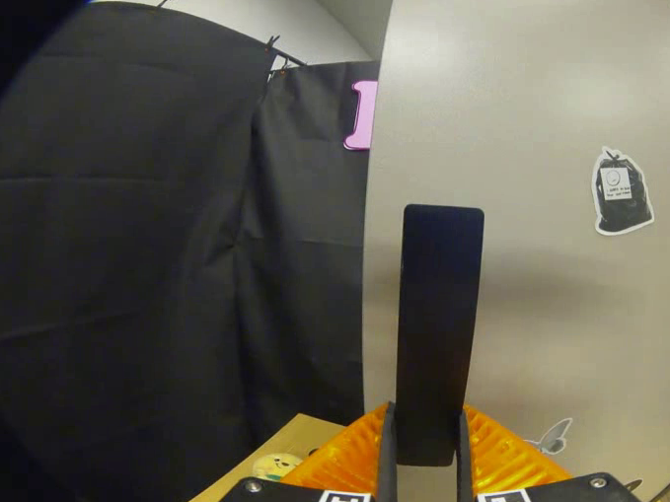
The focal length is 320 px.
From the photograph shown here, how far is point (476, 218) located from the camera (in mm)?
110

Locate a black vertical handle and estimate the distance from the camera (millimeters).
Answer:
(439, 320), 116 millimeters

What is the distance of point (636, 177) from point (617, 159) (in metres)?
0.02

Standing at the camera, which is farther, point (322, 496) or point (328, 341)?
point (328, 341)

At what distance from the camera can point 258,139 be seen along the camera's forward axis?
1.11m

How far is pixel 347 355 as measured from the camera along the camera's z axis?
827 mm

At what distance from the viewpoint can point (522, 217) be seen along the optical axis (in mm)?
144

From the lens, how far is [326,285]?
2.873ft

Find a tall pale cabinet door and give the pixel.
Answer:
(580, 83)

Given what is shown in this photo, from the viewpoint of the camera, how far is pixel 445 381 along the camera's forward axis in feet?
0.38

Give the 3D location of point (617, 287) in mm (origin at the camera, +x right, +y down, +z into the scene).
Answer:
(152, 21, 127)

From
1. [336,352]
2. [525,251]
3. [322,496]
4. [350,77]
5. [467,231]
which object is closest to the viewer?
[322,496]

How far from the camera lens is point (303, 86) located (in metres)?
1.17

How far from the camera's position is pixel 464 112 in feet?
0.50

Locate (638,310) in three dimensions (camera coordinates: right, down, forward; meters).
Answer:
(0.170, 0.037, 0.121)

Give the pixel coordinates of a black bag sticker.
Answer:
[622, 191]

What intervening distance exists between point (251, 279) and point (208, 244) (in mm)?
182

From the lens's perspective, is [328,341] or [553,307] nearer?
[553,307]

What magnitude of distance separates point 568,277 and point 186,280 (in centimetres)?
92.8
